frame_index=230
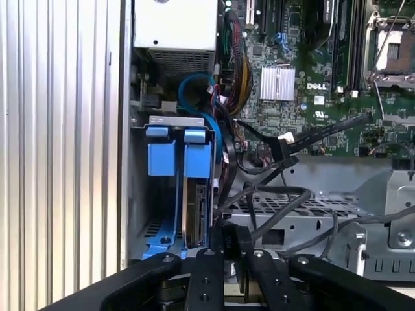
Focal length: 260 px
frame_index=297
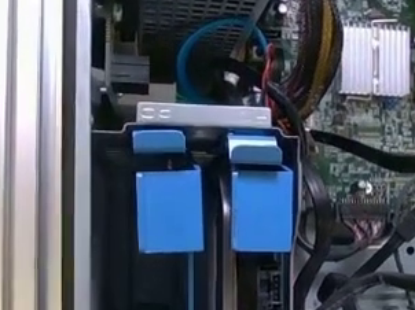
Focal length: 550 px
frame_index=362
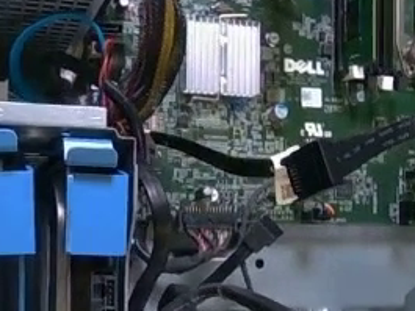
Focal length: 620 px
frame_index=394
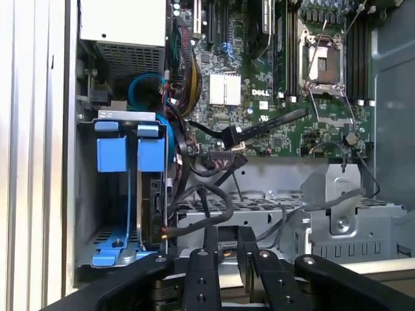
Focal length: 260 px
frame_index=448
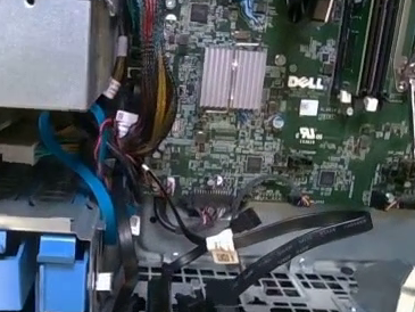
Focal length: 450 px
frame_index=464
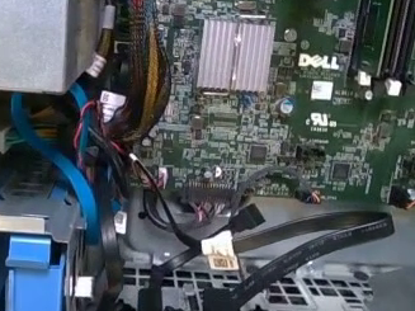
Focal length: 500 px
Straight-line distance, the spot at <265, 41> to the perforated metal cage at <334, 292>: 6.9 inches.
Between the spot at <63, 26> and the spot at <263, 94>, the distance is 7.2 inches.
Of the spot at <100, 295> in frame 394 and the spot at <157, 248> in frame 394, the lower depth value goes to the spot at <100, 295> in frame 394.
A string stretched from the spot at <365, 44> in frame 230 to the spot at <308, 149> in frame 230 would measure 6.1 inches.
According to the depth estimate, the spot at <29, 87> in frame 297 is 13.0 inches from the camera.
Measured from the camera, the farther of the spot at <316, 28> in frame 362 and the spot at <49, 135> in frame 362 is the spot at <316, 28> in frame 362.
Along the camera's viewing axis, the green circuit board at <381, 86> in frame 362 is 15.0 inches out.
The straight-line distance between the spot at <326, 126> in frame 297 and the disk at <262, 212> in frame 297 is 6.3 inches.
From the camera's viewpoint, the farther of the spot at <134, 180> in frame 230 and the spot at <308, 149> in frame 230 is the spot at <308, 149> in frame 230.
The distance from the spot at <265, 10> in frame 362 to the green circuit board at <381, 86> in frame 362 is 3.1 inches.
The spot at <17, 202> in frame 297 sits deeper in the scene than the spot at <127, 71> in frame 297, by 5.0 inches.
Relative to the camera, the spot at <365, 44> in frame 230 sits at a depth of 13.1 inches.
